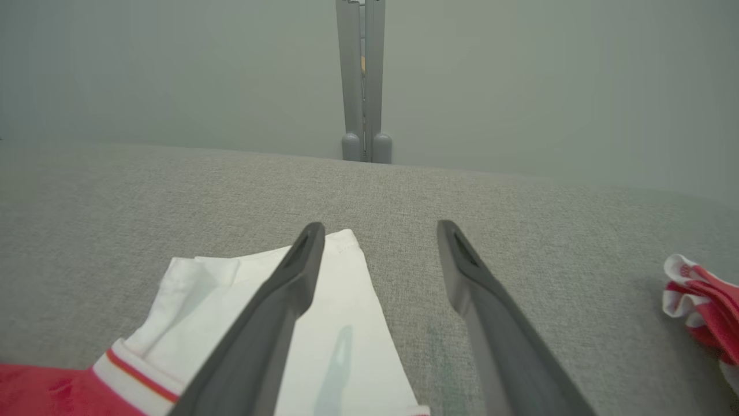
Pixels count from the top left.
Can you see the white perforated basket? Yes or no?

No.

